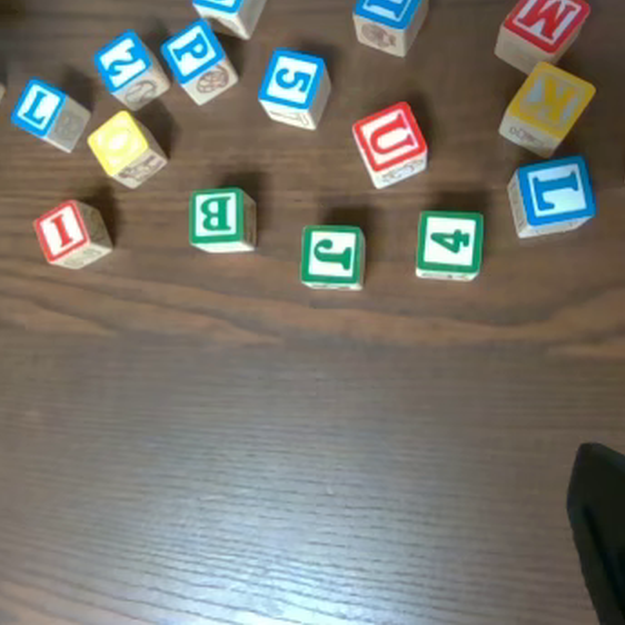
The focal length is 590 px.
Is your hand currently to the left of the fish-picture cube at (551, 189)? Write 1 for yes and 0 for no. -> 1
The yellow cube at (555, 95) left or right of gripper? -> right
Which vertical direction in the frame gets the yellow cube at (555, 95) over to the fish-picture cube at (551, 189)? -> down
